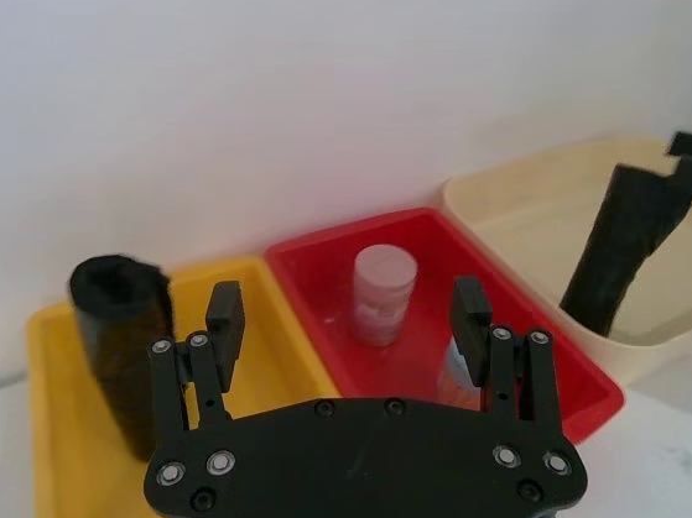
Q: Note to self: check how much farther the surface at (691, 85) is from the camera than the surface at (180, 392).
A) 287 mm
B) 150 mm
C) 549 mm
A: C
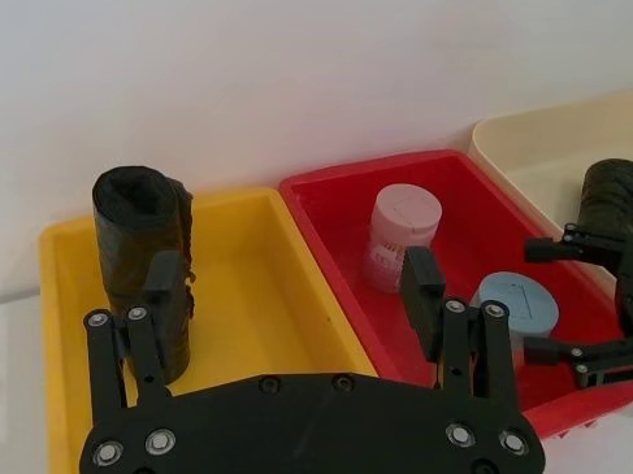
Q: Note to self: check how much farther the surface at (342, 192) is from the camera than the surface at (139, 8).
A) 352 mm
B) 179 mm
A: B
